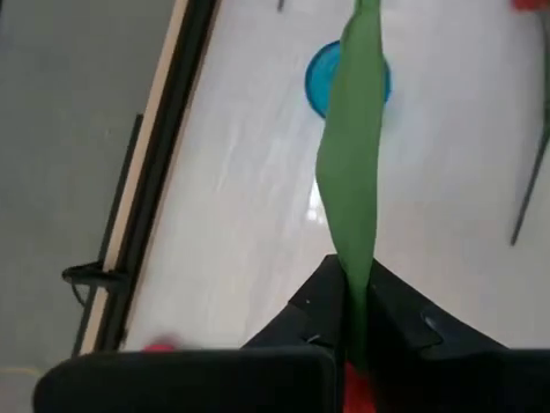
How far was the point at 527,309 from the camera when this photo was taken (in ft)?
1.09

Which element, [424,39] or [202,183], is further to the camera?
[202,183]

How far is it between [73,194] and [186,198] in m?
1.23

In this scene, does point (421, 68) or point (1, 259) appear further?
point (1, 259)

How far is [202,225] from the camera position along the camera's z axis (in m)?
0.42

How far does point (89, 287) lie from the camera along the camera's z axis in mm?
427

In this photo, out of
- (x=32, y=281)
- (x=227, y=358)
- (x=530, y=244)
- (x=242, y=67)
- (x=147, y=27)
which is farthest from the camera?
(x=32, y=281)

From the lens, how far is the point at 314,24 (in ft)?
1.24

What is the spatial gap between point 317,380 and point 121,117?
1.49 m

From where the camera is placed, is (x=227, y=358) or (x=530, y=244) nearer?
(x=227, y=358)

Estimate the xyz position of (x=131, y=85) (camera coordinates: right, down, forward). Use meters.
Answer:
(-0.499, -0.425, 1.371)

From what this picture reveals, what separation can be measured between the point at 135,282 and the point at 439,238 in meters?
0.33

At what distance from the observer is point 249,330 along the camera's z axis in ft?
1.34

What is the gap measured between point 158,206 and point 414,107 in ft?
0.96

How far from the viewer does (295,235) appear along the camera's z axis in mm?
392

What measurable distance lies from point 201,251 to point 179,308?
70 mm

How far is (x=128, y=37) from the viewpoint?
136.7 centimetres

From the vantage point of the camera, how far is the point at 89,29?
1416mm

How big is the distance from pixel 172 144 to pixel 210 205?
0.08 metres

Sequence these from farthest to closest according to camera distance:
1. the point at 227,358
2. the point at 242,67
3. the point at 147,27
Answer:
1. the point at 147,27
2. the point at 242,67
3. the point at 227,358

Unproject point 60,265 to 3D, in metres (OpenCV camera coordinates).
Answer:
(-0.806, 0.224, 1.502)

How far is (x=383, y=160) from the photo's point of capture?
14.41 inches

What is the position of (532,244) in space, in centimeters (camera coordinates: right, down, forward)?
(24.5, 3.6, 33.1)
